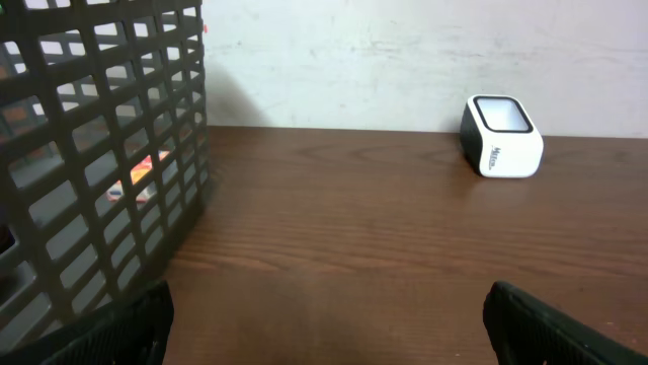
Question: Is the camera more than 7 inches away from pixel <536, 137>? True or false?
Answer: true

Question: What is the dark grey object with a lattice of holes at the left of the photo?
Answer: A plastic basket

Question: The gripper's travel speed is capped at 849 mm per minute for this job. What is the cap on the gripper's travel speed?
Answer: 849 mm per minute

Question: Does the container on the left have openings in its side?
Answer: Yes, its side is full of openings.

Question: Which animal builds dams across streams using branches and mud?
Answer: The beaver builds dams from branches and mud.

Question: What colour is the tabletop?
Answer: The tabletop is brown.

